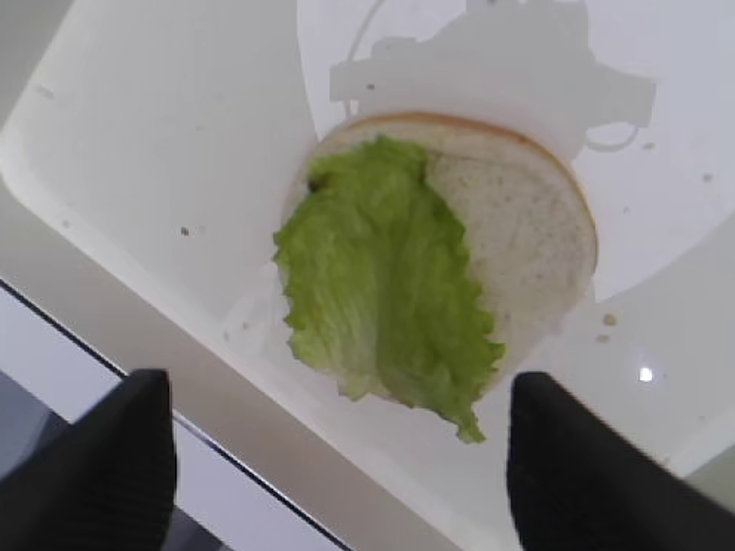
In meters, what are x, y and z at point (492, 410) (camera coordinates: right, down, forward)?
(0.040, 0.043, 0.238)

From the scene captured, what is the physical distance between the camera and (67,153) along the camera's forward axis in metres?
0.223

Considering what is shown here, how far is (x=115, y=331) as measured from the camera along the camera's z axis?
231mm

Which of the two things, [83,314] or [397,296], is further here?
[83,314]

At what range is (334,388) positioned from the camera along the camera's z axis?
245 mm

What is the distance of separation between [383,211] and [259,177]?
47 millimetres

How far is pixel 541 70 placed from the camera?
0.620ft

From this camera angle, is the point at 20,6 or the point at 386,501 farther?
the point at 386,501

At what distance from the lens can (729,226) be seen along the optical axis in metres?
0.199

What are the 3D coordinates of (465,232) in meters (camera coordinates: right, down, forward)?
(0.027, -0.012, 0.197)

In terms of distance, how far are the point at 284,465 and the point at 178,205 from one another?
0.092 m

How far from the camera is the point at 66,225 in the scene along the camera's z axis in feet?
0.770

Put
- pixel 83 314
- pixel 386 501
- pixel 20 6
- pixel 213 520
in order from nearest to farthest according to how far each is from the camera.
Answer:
pixel 20 6, pixel 83 314, pixel 386 501, pixel 213 520

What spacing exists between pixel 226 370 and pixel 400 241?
3.56 inches

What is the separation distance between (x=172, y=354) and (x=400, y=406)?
0.252ft

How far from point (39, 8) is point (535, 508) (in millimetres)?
182

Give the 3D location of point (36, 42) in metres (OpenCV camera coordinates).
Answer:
(-0.096, -0.068, 0.206)

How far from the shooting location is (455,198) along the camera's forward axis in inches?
7.63

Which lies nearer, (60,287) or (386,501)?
(60,287)

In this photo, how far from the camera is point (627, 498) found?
0.271 ft

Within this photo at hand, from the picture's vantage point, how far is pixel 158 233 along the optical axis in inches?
9.06

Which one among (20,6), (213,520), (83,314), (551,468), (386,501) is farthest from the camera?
(213,520)

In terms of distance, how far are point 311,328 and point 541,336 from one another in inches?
2.58
